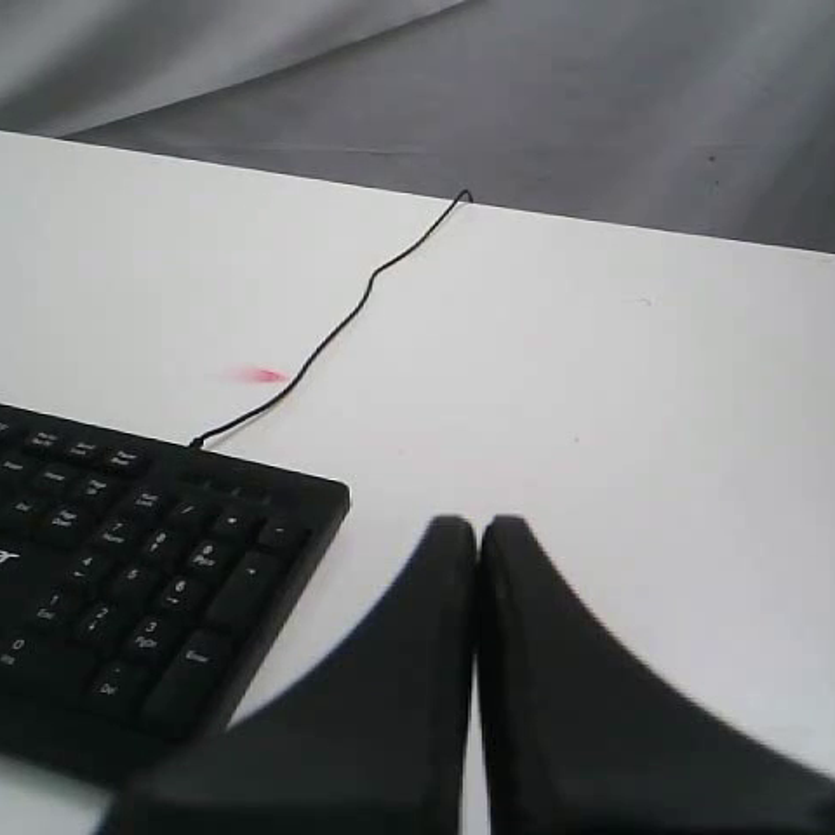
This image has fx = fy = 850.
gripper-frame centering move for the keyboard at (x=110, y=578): Left: 0.130m and down: 0.104m.
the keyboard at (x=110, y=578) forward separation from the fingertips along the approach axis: 0.172m.
